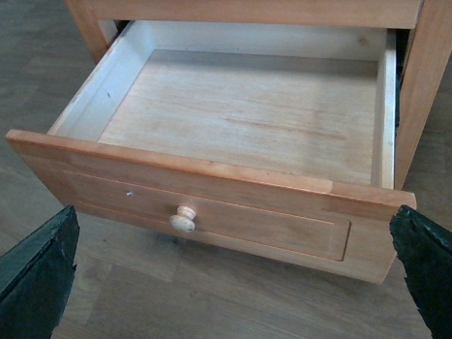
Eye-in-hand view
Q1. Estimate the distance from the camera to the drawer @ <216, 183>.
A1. 32.0 cm.

